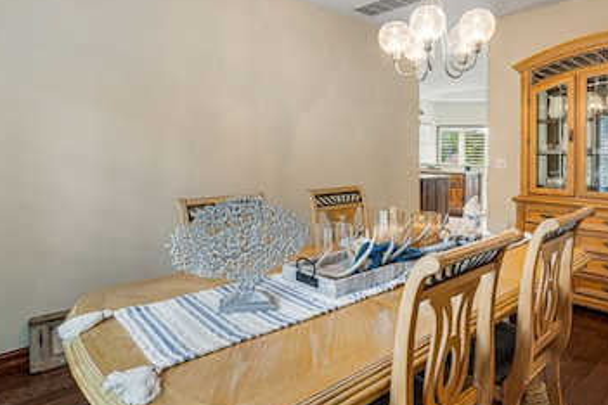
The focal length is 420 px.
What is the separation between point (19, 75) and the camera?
7.73 ft

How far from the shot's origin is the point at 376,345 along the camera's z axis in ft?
4.00

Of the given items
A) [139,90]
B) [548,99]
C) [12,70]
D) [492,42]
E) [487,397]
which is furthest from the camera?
[492,42]

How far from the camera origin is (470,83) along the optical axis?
777cm

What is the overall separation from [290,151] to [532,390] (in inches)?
96.4

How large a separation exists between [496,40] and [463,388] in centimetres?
377

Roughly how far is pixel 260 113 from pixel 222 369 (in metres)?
2.68

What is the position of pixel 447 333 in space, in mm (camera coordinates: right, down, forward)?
(398, 352, 1200)

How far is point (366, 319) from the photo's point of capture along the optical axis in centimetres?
139

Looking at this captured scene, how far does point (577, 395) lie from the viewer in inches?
89.9

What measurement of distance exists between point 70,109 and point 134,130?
1.30ft

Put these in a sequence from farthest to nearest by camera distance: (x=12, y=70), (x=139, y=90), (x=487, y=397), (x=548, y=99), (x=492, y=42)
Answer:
(x=492, y=42) > (x=548, y=99) > (x=139, y=90) > (x=12, y=70) > (x=487, y=397)

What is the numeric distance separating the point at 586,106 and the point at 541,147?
470 millimetres

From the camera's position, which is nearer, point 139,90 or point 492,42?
point 139,90

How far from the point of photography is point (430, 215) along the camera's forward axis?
233 cm

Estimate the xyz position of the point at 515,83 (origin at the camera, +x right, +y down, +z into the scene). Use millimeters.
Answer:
(2079, -1186, 4024)

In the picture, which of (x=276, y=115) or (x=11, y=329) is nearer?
(x=11, y=329)

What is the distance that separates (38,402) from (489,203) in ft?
12.7

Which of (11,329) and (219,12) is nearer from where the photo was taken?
(11,329)

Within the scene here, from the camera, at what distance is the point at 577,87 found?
3.21 metres

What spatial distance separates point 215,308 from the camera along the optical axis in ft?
4.88

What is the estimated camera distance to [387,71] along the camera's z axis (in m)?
4.58

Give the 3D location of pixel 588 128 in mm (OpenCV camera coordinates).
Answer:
(2208, -589, 3206)
